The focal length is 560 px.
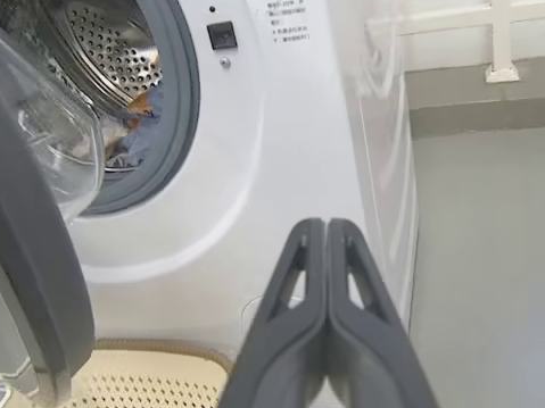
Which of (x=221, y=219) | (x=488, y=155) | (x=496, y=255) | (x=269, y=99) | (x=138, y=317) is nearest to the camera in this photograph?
(x=269, y=99)

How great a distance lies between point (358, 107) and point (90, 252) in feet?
1.088

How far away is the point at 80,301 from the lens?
0.313 meters

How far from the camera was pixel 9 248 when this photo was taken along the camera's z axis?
27.3 cm

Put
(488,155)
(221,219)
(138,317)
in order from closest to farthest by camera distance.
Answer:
(221,219), (138,317), (488,155)

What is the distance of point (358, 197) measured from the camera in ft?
1.546

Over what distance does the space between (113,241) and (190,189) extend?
12.0 cm

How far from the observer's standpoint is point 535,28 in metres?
1.189

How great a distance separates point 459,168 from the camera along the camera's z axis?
1.084 m

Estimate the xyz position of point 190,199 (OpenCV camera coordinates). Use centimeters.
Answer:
(-7.8, -0.5, 54.2)

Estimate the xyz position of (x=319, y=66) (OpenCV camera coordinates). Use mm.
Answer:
(36, -105, 417)

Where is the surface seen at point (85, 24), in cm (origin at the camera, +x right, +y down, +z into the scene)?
(-27.6, -26.6, 81.8)

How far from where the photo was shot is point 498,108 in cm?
113.8

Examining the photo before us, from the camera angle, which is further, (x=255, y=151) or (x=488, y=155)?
(x=488, y=155)

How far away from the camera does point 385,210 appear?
0.571 metres

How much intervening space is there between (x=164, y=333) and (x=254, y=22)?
36.8 centimetres

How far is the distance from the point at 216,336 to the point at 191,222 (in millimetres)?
136

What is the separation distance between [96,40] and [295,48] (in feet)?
1.693

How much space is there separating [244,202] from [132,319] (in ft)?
0.714

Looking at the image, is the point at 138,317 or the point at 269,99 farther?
the point at 138,317

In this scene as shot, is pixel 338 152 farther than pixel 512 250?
No

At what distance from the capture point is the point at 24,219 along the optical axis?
0.273 meters

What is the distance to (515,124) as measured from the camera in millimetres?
1162
